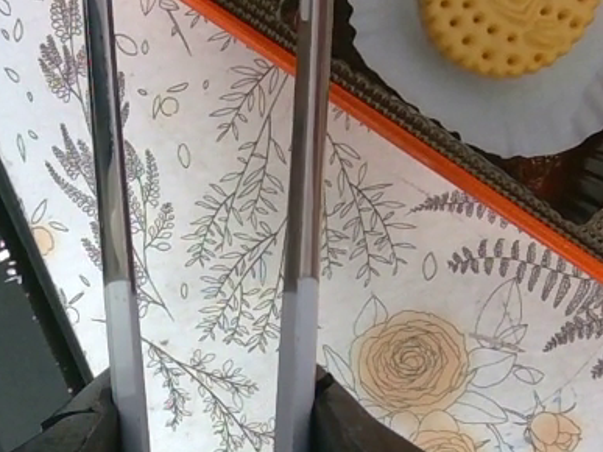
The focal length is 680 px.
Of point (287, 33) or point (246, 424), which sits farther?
point (246, 424)

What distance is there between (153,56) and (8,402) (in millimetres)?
141

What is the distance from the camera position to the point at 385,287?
23.4cm

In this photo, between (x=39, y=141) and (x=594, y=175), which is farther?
(x=39, y=141)

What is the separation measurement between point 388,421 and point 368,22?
0.137 meters

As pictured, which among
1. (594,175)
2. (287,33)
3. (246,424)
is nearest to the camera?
(287,33)

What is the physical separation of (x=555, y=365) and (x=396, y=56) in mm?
120

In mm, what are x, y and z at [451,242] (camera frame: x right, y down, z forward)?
(48, 6, 230)

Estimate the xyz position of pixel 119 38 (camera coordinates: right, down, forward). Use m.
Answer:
(-0.059, -0.060, 0.217)

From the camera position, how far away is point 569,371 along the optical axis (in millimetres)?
240

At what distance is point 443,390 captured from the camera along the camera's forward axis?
242mm

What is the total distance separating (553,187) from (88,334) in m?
0.163

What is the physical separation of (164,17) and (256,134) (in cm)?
4.7

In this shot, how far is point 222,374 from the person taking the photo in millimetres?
242

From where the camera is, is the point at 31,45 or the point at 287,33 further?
the point at 31,45

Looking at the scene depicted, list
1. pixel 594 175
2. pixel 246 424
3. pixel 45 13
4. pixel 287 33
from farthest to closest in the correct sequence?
1. pixel 246 424
2. pixel 45 13
3. pixel 594 175
4. pixel 287 33

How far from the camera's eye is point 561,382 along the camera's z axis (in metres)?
0.241

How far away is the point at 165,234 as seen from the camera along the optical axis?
9.11 inches

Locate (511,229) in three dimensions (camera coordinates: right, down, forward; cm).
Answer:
(6.7, 0.2, 22.9)

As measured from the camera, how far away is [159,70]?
0.219 metres

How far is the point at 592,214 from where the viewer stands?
7.16 inches

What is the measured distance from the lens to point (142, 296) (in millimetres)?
236
